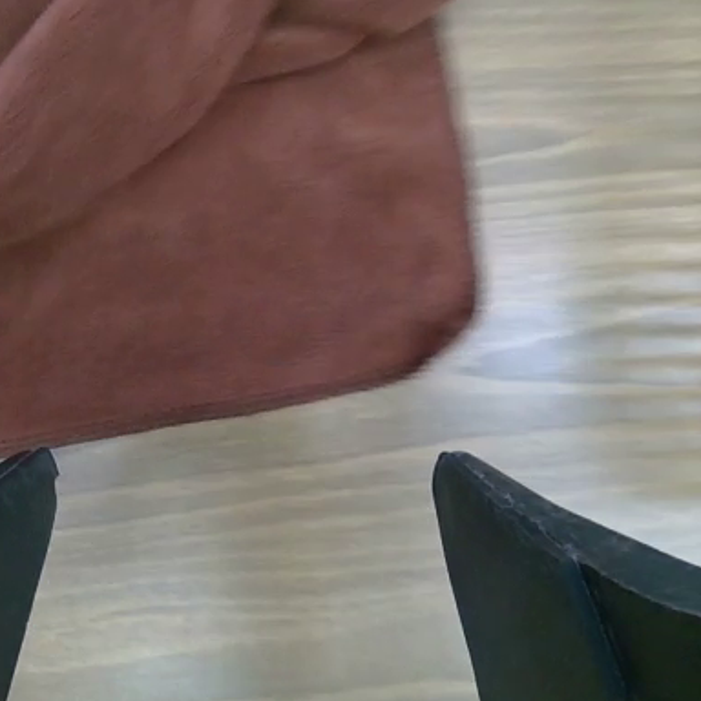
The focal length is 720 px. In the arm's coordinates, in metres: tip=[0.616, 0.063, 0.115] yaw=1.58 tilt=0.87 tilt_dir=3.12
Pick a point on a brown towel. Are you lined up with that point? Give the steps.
Brown towel: at (33, 192)
Going straight down, the gripper lands at: (246, 430)
Error right in the picture ≈ -0.052 m
Error up in the picture ≈ 0.064 m
Picture right, in the arm's axes = (cos(yaw), sin(yaw)) = (cos(1.58), sin(1.58)) = (-0.009, 1.000)
Picture up, in the arm's axes = (-sin(yaw), cos(yaw)) = (-1.000, -0.009)
Move = error right · picture right + error up · picture up = -0.052 · (-0.009, 1.000) + 0.064 · (-1.000, -0.009) = (-0.064, -0.053) m
Target = tip + move = (0.616, 0.063) + (-0.064, -0.053) = (0.552, 0.010) m
Length of the move = √((-0.064)² + (-0.053)²) = 0.083 m
Lined up (within 0.02 m)? 0.083 ≥ 0.02, so no
